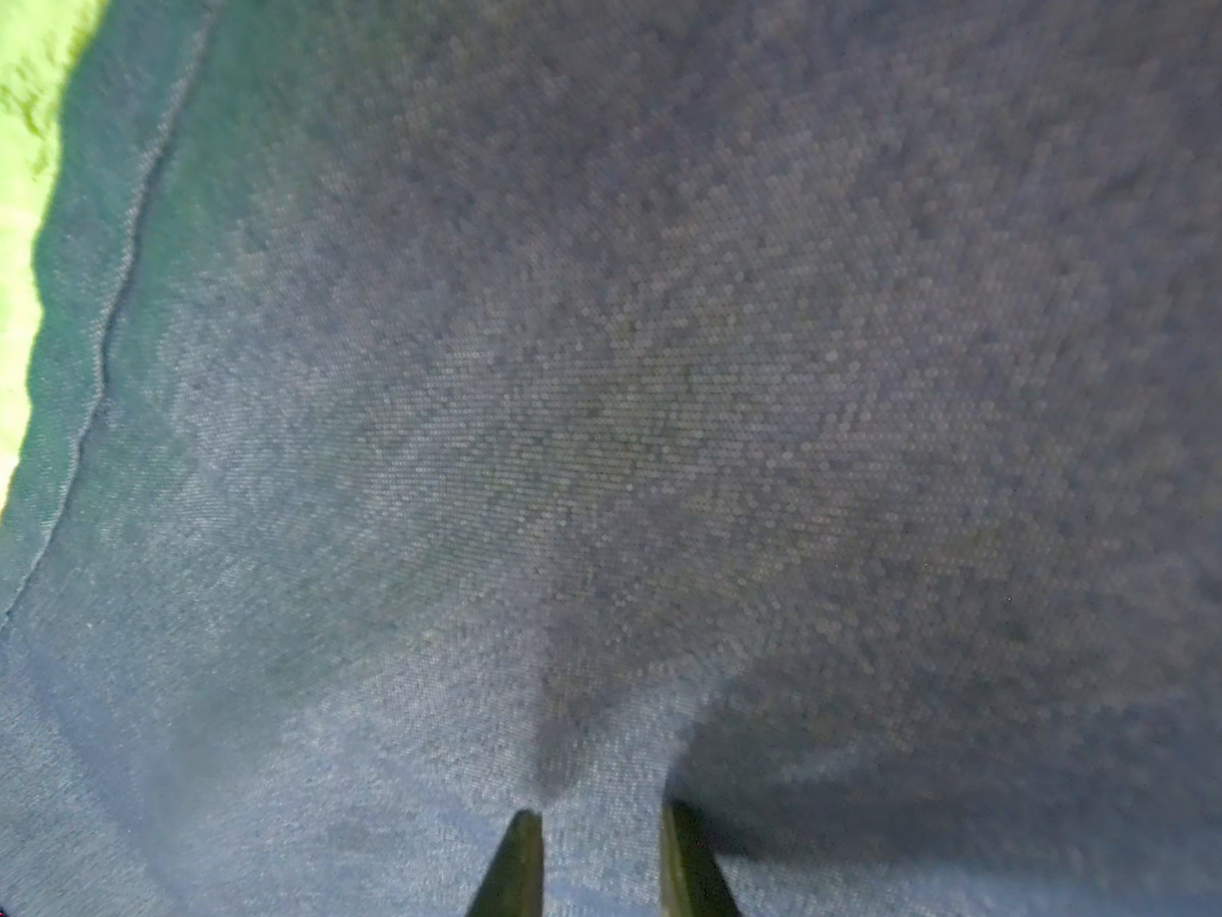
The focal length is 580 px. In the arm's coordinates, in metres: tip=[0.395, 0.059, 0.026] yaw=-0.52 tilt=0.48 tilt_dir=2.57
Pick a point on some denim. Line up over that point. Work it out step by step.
Denim: pixel (800, 416)
Going straight down, the gripper lands at: (600, 821)
Error right in the image: about 0.022 m
Error up in the image: about 0.067 m
Image right, in the arm's axes = (cos(yaw), sin(yaw)) = (cos(-0.52), sin(-0.52)) = (0.868, -0.497)
Image up, in the arm's axes = (-sin(yaw), cos(yaw)) = (0.497, 0.868)
Move = error right * image right + error up * image up = 0.022 * (0.868, -0.497) + 0.067 * (0.497, 0.868) = (0.052, 0.047) m
New position = tip + move = (0.395, 0.059) + (0.052, 0.047) = (0.447, 0.106) m
Distance to move = sqrt(0.052^2 + 0.047^2) = 0.070 m
Lined up before moving (within 0.02 m)? 0.070 >= 0.02, so no
